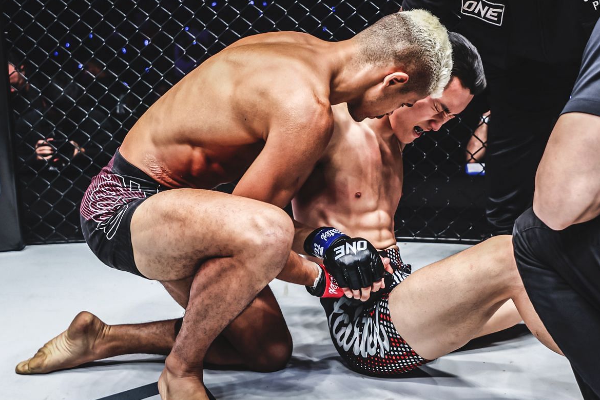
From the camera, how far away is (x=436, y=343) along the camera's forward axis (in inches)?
47.7

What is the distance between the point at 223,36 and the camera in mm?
3024

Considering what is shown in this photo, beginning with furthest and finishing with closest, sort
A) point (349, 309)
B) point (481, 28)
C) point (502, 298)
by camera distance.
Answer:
point (481, 28) > point (349, 309) > point (502, 298)

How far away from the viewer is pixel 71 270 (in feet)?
7.18

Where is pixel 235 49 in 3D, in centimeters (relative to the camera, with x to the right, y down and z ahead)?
(-14, -33, 131)

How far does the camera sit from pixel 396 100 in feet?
4.34

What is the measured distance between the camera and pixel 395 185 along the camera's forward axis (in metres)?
1.68

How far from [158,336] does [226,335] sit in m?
0.18

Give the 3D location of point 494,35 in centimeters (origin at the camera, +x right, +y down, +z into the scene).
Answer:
(59, -50, 184)

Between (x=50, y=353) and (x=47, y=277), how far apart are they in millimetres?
768

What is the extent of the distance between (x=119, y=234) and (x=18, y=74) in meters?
1.82

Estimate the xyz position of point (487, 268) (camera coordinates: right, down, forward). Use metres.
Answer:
(0.33, 0.12, 1.06)

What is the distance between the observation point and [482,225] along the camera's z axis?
2.84m

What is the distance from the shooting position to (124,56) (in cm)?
300

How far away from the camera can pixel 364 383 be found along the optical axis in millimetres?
1360

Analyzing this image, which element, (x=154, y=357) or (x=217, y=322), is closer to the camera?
(x=217, y=322)

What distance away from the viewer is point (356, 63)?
1.29 metres

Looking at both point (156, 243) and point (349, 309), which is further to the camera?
point (349, 309)

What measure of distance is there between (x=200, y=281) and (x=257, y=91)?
0.39m

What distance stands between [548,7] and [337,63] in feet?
2.44

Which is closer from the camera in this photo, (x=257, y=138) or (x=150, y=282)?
(x=257, y=138)

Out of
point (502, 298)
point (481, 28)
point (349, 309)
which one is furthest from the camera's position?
point (481, 28)

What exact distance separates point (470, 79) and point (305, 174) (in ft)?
1.93
